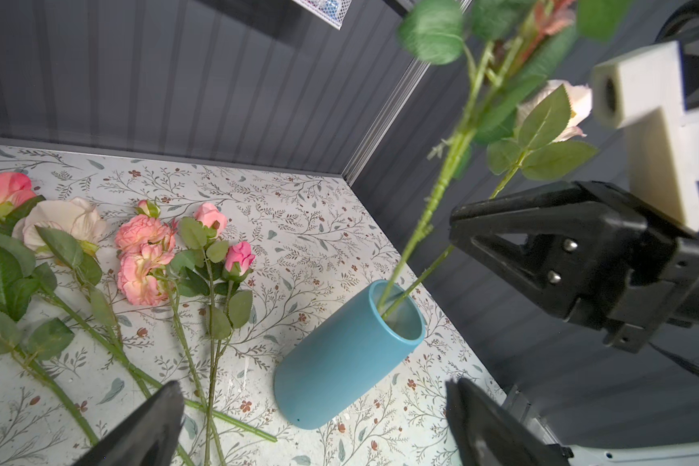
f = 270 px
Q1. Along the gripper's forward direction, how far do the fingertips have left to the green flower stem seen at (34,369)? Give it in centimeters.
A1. 13.3

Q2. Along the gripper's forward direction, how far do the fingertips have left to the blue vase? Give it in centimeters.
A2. 13.5

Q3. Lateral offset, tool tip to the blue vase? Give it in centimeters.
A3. 3.9 right

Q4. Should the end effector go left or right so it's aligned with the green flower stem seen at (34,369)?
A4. left

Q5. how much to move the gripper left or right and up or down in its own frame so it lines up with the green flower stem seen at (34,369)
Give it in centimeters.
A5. 28.4 left, then 14.6 down

